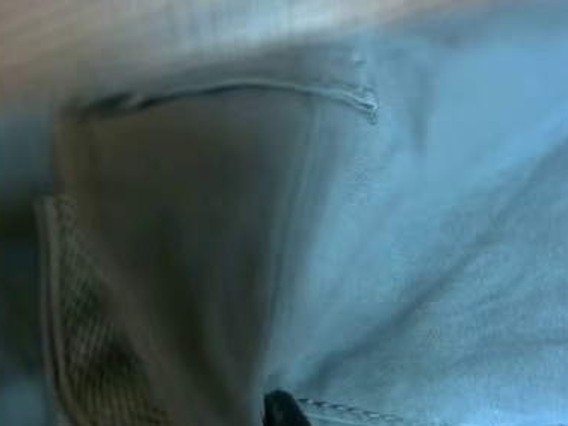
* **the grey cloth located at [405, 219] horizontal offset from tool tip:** Right: 4.4cm
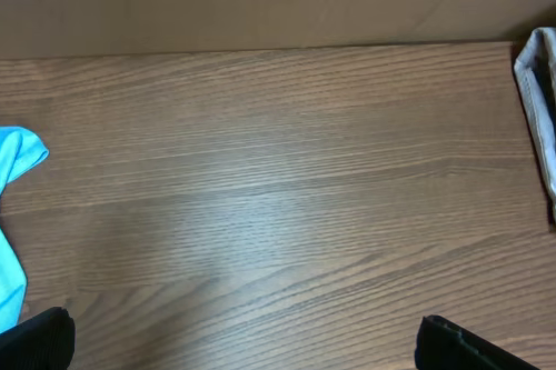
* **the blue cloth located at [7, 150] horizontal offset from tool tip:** Left: 23.9cm
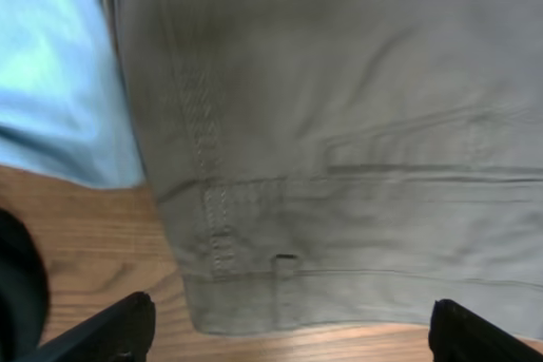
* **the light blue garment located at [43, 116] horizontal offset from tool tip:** Left: 10.5cm
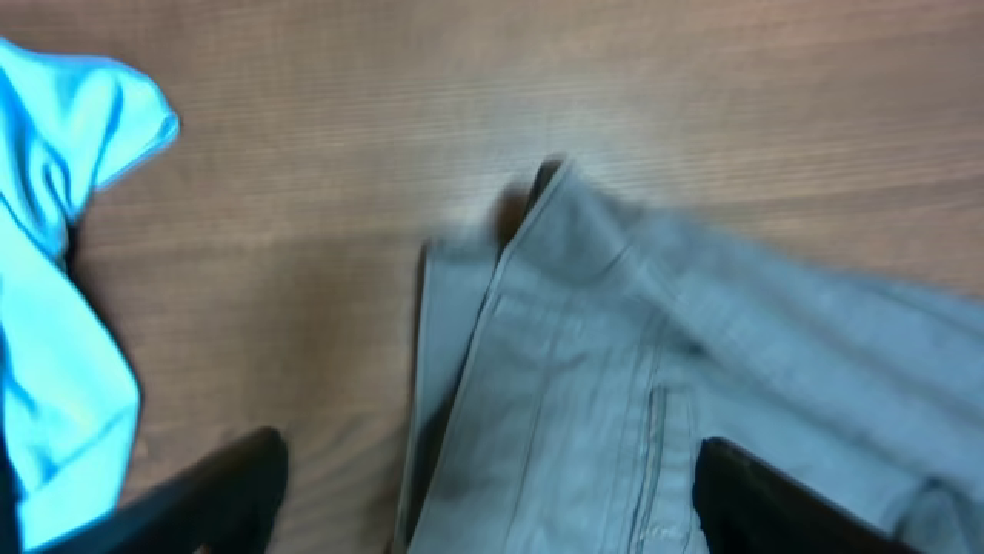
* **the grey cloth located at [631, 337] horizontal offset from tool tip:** Right: 7.2cm
